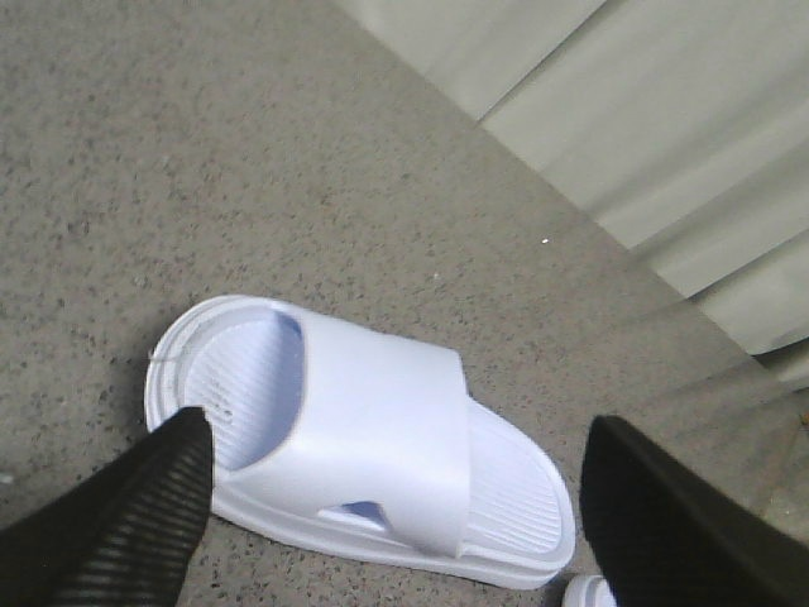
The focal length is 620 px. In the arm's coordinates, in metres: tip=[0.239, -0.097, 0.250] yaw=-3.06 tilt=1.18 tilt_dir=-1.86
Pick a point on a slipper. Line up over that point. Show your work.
Slipper: at (358, 452)
Spot straight below the gripper: (96, 587)
Gap right in the picture ~ 0.063 m
Gap up in the picture ~ 0.049 m
Picture right, in the arm's axes = (cos(yaw), sin(yaw)) = (cos(-3.06), sin(-3.06)) = (-0.997, -0.082)
Picture up, in the arm's axes = (-sin(yaw), cos(yaw)) = (0.082, -0.997)
Move = gap right * picture right + gap up * picture up = 0.063 * (-0.997, -0.082) + 0.049 * (0.082, -0.997) = (-0.059, -0.054) m
New position = tip + move = (0.239, -0.097) + (-0.059, -0.054) = (0.180, -0.151) m
Distance to move = sqrt((-0.059)**2 + (-0.054)**2) = 0.080 m
Lined up to begin with (within 0.02 m)? 0.080 >= 0.02, so no
